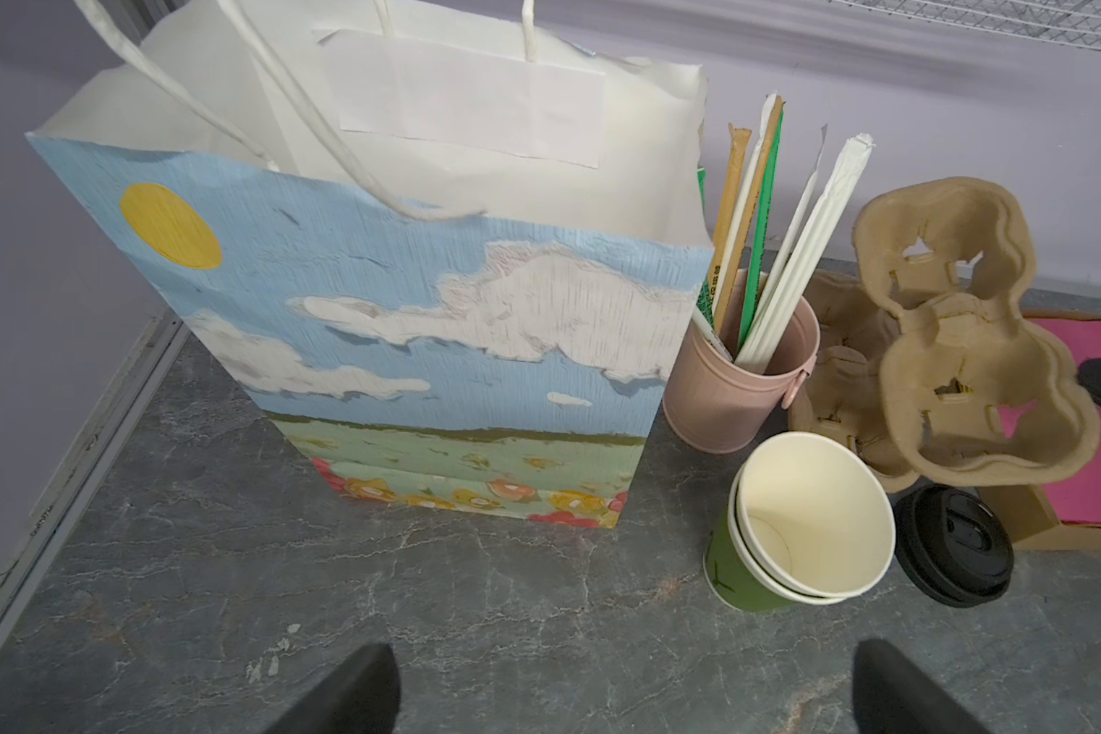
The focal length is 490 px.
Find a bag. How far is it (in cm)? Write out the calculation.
Position in the image: (435, 273)
Endpoints: (67, 186), (706, 266)
Size in pixels = sqrt((706 - 67)^2 + (266 - 186)^2) = 644 px
True size: about 20.7 cm
Distance from the camera = focal length * true size / size in pixels = 490 * 20.7 / 644 = 15.8 cm
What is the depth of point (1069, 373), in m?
0.275
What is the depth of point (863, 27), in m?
0.431
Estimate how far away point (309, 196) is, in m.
0.153
